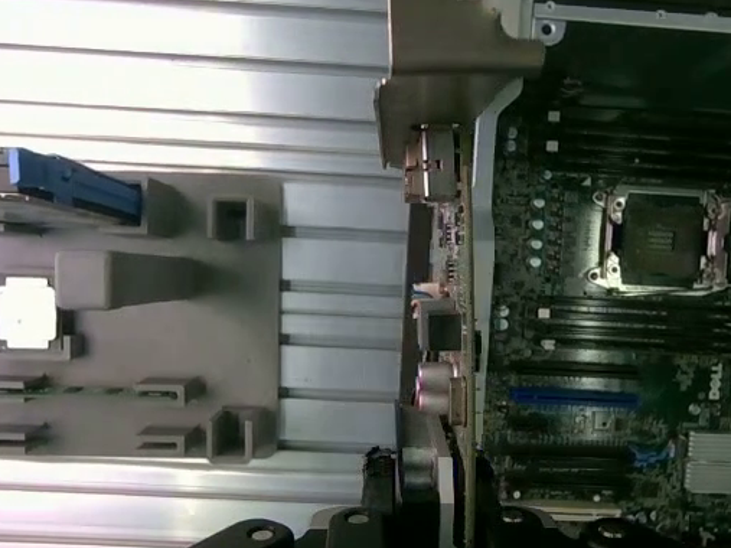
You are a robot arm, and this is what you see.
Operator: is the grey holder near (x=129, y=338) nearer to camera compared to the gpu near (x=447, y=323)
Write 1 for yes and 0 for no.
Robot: 0
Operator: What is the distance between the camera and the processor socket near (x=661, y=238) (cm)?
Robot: 39.3
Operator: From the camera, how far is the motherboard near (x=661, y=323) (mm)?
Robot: 393
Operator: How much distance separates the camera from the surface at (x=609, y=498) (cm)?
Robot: 39.4
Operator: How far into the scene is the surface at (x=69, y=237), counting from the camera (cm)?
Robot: 42.2
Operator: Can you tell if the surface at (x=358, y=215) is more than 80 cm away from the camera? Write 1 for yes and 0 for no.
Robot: 0
